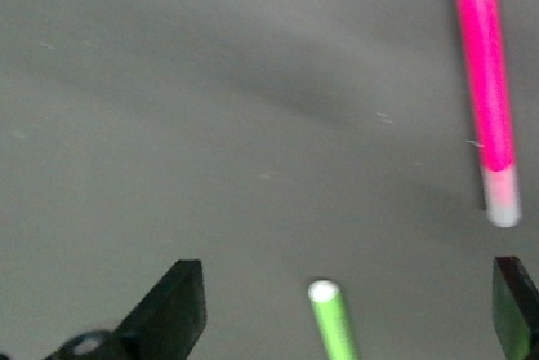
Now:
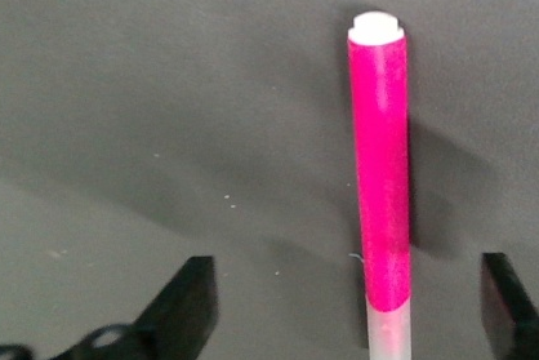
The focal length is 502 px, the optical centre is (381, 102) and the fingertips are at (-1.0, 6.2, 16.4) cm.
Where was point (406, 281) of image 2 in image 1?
[510, 153]
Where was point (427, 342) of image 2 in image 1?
[532, 200]
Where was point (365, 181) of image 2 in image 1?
[476, 90]
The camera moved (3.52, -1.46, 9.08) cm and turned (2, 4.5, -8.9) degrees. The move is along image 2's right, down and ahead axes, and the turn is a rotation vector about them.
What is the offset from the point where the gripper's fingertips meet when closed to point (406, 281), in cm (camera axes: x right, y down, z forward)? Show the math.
In image 1: (510, 153)
Lens distortion: small
Without the rotation = (510, 153) rotated by (-2, -4.5, 8.9) degrees = (459, 186)
Shift in y = 186 - 281 = -95 px
Pixels from centre = 186 - 102 = 84 px
Depth = (focal length · move down - pixels from centre · move ahead) / shift = (502 · (-1.46) - 84 · 9.08) / (-95) = (-732.92 - 762.72) / (-95) = -1495.64 / (-95) = 15.7 cm
Right of the camera = (x - centre x) · depth / focal length = (406 - 381) · 15.7 / 502 = 0.8 cm
Down from the camera = (y - centre y) · depth / focal length = (281 - 102) · 15.7 / 502 = 5.6 cm
From the fingertips = (right, down, depth) - fingertips = (0.8, 5.6, 15.7) - (-1.0, 6.2, 16.4) = (1.8, -0.6, -0.7) cm
Would closing now pinch that exact spot? yes
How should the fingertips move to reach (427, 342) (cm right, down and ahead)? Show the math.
In image 1: (532, 200)
Lens distortion: small
Without the rotation = (532, 200) rotated by (-2, -4.5, 8.9) degrees = (473, 235)
Shift in y = 235 - 342 = -107 px
Pixels from centre = 235 - 102 = 133 px
Depth = (focal length · move down - pixels from centre · move ahead) / shift = (502 · (-1.46) - 133 · 9.08) / (-107) = (-732.92 - 1207.64) / (-107) = -1940.56 / (-107) = 18.1 cm
Right of the camera = (x - centre x) · depth / focal length = (427 - 381) · 18.1 / 502 = 1.7 cm
Down from the camera = (y - centre y) · depth / focal length = (342 - 102) · 18.1 / 502 = 8.7 cm
From the fingertips = (right, down, depth) - fingertips = (1.7, 8.7, 18.1) - (-1.0, 6.2, 16.4) = (2.7, 2.5, 1.7) cm
Would closing now pinch that exact spot? no
